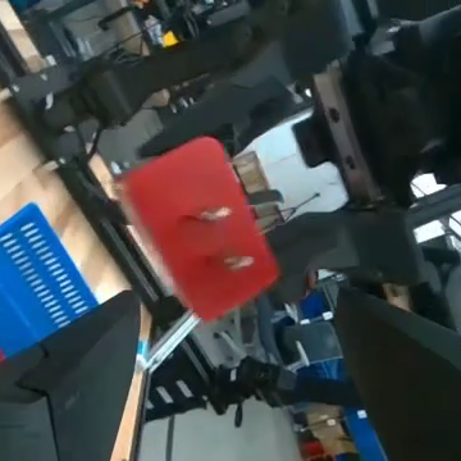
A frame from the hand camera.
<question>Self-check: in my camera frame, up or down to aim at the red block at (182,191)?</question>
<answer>In this camera frame, the fingers aim at the red block at (182,191) once they move up.</answer>
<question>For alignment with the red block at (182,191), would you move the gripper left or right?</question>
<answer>From the hand's current position, the red block at (182,191) is to the left.</answer>
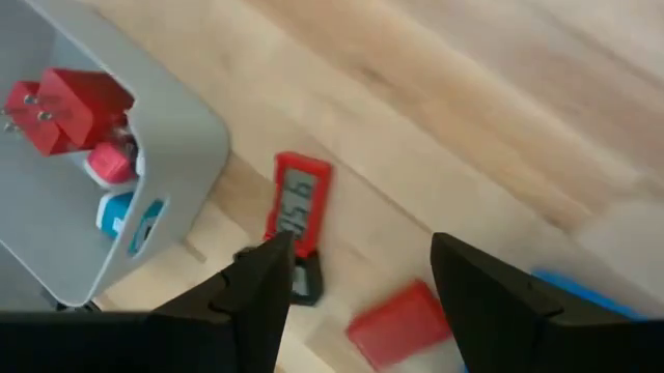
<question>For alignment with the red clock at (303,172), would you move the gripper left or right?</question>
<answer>From the hand's current position, the red clock at (303,172) is to the left.</answer>
